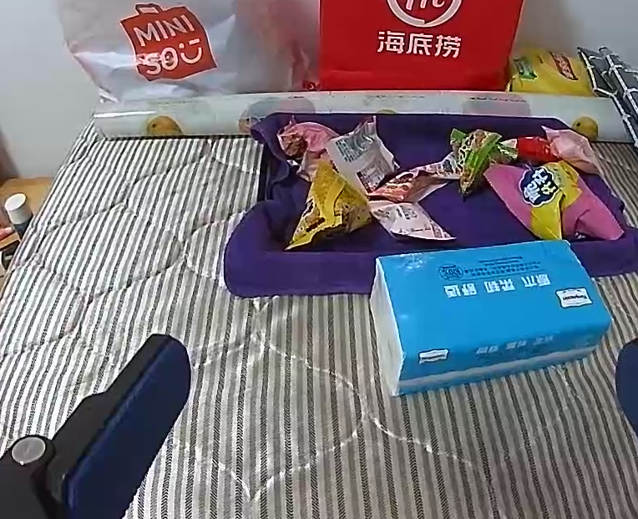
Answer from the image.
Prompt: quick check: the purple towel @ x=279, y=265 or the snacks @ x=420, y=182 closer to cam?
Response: The purple towel.

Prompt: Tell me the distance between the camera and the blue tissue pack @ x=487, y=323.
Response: Approx. 319 millimetres.

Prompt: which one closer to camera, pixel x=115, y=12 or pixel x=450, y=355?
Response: Pixel x=450, y=355.

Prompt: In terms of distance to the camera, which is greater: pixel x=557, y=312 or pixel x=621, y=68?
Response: Pixel x=621, y=68.

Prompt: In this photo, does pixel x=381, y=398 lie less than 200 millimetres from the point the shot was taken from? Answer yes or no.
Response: No.

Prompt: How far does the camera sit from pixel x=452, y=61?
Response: Approx. 549 millimetres.

